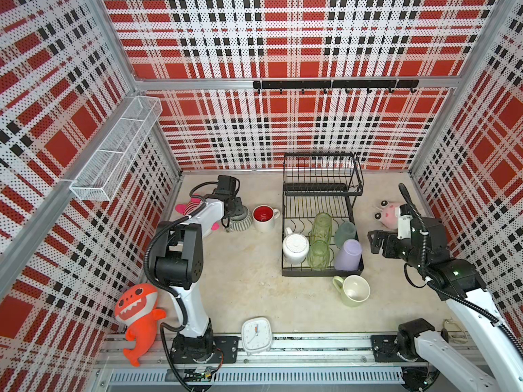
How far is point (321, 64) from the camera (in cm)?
87.8
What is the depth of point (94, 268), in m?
0.735
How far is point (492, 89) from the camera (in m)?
0.801
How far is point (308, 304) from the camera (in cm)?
83.7
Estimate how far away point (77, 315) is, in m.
0.678
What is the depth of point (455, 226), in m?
0.980
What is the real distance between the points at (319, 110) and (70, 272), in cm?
97.6
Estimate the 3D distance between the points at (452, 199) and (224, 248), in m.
0.925
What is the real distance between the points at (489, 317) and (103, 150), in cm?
99.6
